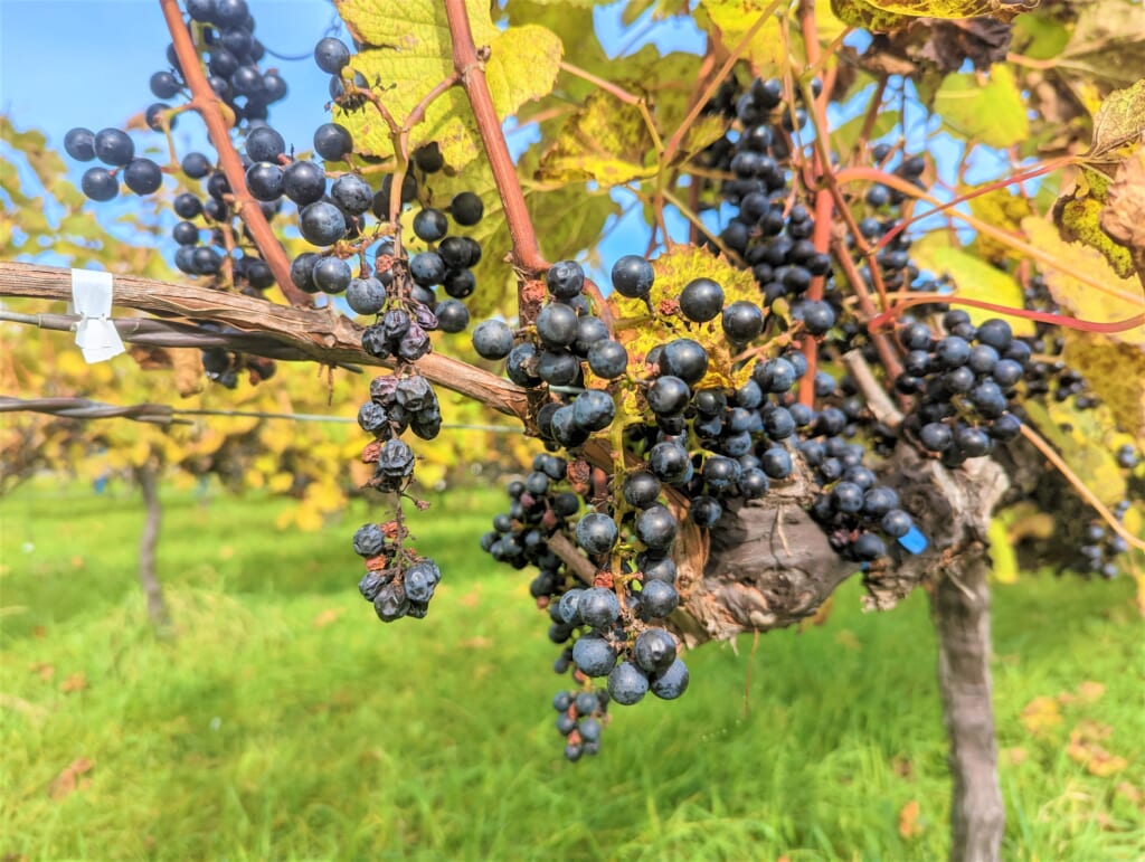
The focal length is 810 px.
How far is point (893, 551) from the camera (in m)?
0.37
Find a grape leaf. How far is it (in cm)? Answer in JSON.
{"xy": [675, 322], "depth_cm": 26.2}
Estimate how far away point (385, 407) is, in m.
0.24
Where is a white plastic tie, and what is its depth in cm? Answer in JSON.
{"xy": [94, 316], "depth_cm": 25.0}
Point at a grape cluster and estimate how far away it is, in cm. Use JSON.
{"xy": [962, 385], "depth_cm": 34.8}
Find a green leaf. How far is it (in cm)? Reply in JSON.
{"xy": [973, 280], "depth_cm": 41.9}
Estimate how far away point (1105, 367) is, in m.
0.40
